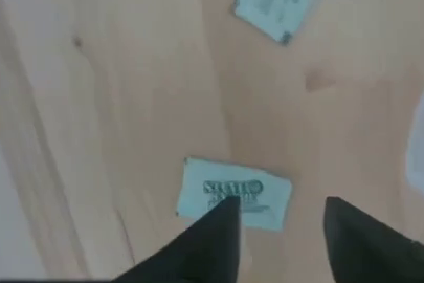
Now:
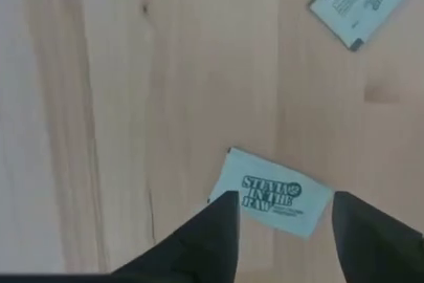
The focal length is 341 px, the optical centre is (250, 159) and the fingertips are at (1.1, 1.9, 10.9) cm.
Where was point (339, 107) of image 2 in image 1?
[283, 100]
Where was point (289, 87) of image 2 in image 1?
[230, 90]
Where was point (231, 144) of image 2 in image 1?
[187, 154]
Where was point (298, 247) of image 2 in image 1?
[272, 241]
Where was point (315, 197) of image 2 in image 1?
[278, 191]
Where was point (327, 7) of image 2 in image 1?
[249, 8]
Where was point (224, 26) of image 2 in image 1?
[156, 45]
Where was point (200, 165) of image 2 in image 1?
[161, 179]
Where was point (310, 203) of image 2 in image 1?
[274, 197]
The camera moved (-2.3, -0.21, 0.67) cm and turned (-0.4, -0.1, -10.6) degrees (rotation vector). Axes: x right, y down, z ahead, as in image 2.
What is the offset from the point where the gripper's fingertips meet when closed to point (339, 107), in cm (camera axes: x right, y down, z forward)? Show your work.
In image 1: (283, 100)
Lens distortion: small
Without the rotation = (283, 100) rotated by (0.4, 0.1, 10.6) degrees = (294, 105)
Shift in x = 294 - 339 = -45 px
Pixels from centre = 294 - 250 = 44 px
Depth = (focal length · move right - pixels from centre · move ahead) / shift = (341 · (-2.3) - 44 · 0.67) / (-45) = (-784.3 - 29.48) / (-45) = -813.78 / (-45) = 18.1 cm
Right of the camera = (x - centre x) · depth / focal length = (339 - 250) · 18.1 / 341 = 4.7 cm
Down from the camera = (y - centre y) · depth / focal length = (107 - 159) · 18.1 / 341 = -2.8 cm
From the fingertips = (right, down, depth) - fingertips = (4.7, -2.8, 18.1) - (1.1, 1.9, 10.9) = (3.6, -4.7, 7.2) cm
If I closed now, would that point be between the fingertips? no
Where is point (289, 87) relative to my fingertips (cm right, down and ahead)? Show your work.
In image 1: (230, 90)
Lens distortion: small
Without the rotation = (230, 90) rotated by (0.4, 0.1, 10.6) degrees = (244, 85)
Shift in x = 244 - 289 = -45 px
Pixels from centre = 244 - 250 = -6 px
Depth = (focal length · move right - pixels from centre · move ahead) / shift = (341 · (-2.3) - (-6) · 0.67) / (-45) = (-784.3 - (-4.02)) / (-45) = -780.28 / (-45) = 17.3 cm
Right of the camera = (x - centre x) · depth / focal length = (289 - 250) · 17.3 / 341 = 2.0 cm
Down from the camera = (y - centre y) · depth / focal length = (87 - 159) · 17.3 / 341 = -3.7 cm
From the fingertips = (right, down, depth) - fingertips = (2.0, -3.7, 17.3) - (1.1, 1.9, 10.9) = (0.9, -5.6, 6.4) cm
If I closed now, would that point be between the fingertips? no
